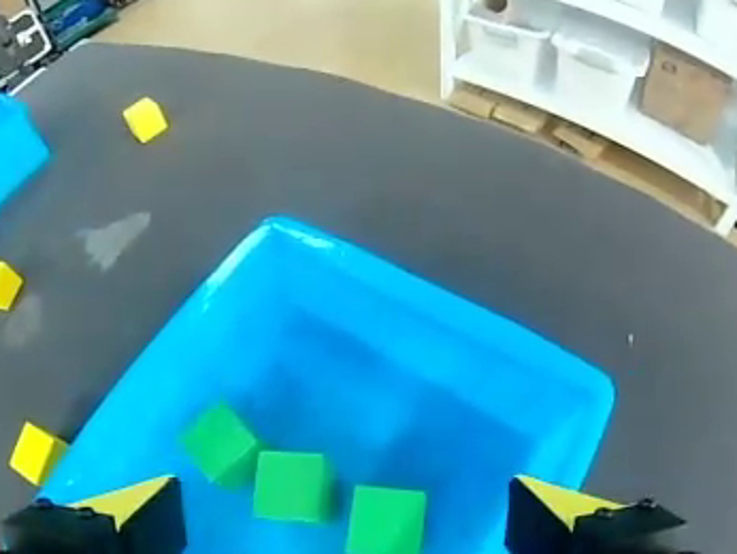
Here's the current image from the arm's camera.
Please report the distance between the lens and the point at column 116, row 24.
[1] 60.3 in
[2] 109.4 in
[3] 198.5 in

2

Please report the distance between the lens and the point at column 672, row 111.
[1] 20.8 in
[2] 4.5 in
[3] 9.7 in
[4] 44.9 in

4

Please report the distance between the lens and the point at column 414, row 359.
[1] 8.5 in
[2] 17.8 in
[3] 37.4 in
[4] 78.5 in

1

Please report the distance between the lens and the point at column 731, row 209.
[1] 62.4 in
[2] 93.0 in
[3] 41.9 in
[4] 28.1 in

3

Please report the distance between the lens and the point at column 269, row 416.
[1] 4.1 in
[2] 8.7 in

2

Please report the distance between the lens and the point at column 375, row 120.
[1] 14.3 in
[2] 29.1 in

1

